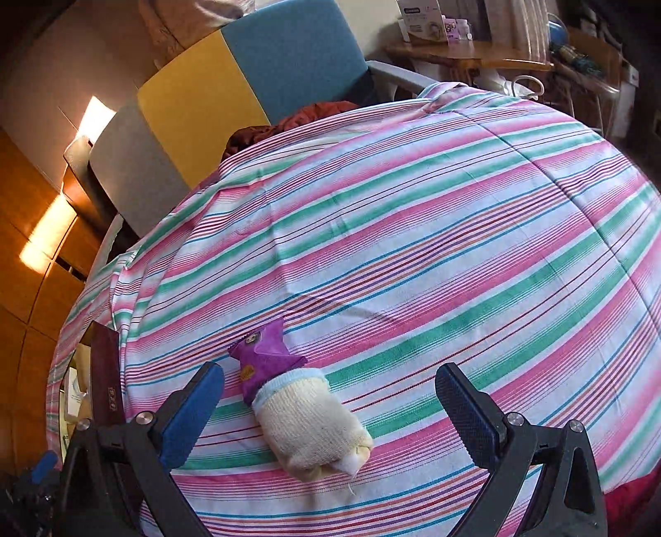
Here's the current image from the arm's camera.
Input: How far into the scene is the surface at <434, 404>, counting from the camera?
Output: 14.4 centimetres
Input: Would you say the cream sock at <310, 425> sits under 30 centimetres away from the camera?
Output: Yes
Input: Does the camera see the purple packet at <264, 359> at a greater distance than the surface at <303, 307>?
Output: No
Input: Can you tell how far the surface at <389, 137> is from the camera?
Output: 30.0 centimetres
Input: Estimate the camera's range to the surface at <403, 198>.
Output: 23.7 centimetres
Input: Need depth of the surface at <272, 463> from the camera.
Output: 15.5 centimetres
